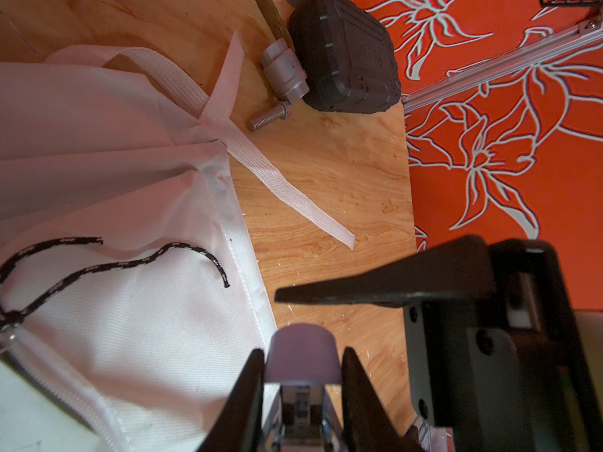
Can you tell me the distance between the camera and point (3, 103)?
0.412 ft

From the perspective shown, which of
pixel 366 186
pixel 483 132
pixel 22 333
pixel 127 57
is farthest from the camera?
pixel 483 132

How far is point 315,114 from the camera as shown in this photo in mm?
395

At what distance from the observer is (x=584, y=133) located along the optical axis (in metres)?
0.524

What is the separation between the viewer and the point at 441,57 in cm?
57.8

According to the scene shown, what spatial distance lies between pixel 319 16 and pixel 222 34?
12.9 cm

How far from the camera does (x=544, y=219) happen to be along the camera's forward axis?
57.0 cm

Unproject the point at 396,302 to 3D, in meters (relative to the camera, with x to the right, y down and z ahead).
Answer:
(0.037, 0.027, 0.099)

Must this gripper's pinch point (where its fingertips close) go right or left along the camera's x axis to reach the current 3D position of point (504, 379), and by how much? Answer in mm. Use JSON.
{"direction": "right", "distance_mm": 66}

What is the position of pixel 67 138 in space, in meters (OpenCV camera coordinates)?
(-0.132, -0.046, 0.141)

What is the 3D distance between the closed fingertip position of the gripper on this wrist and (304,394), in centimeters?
1.0

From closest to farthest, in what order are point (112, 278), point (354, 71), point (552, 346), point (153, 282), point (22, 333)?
point (552, 346), point (22, 333), point (112, 278), point (153, 282), point (354, 71)

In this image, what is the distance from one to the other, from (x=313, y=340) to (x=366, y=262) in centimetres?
39.7

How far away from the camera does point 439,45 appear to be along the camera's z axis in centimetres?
54.0

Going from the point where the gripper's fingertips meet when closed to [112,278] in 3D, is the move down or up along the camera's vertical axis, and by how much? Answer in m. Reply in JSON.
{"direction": "up", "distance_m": 0.022}

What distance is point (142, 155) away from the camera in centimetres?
16.5

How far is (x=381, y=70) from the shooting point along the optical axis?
16.97 inches

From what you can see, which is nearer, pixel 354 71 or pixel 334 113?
pixel 354 71

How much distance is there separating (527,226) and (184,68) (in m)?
0.741

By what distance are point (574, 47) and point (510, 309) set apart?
760 mm

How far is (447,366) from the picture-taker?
4.72 inches

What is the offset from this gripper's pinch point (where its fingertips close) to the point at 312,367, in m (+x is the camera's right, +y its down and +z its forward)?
(0.005, -0.003, -0.008)

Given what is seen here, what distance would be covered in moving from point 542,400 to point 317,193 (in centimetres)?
32.5

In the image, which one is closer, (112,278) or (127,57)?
(112,278)

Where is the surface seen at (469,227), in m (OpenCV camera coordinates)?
(0.440, 0.002, 0.666)

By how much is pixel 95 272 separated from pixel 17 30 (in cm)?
17.3

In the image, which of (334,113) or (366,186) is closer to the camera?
(334,113)
